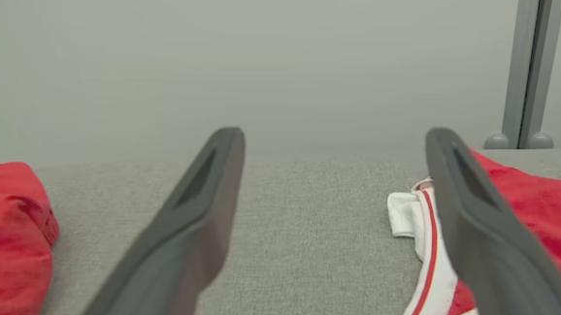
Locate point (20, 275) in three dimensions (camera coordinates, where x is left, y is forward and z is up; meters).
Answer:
(0.145, 0.296, -0.066)

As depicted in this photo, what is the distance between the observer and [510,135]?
71.9cm

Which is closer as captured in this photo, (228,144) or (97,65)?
(228,144)

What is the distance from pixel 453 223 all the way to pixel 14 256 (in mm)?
291

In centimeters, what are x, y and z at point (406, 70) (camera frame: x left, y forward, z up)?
(-18.9, 68.9, 13.1)

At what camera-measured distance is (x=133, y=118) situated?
79.5cm

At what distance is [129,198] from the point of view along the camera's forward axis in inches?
16.87

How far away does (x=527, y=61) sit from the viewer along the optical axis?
2.161 ft

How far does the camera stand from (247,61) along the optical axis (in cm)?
71.9

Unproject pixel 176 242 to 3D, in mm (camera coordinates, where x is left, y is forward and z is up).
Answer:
(16, 79, -13)

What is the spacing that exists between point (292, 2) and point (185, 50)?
17.9 centimetres

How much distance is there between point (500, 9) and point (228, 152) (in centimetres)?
65.3

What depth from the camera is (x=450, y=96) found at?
27.53 inches

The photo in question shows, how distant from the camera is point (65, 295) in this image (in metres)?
0.323

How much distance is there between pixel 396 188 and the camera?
391 mm

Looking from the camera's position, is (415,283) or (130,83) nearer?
(415,283)

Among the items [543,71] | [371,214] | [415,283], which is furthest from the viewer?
[543,71]

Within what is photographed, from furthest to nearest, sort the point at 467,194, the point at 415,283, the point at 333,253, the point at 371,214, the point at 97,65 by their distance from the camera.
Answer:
the point at 97,65, the point at 371,214, the point at 333,253, the point at 415,283, the point at 467,194

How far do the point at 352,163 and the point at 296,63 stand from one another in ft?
1.011

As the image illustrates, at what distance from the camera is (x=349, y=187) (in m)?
0.400

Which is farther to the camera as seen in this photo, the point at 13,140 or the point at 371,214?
the point at 13,140

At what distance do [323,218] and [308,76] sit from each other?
1.289ft

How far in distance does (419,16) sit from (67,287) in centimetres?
54.0
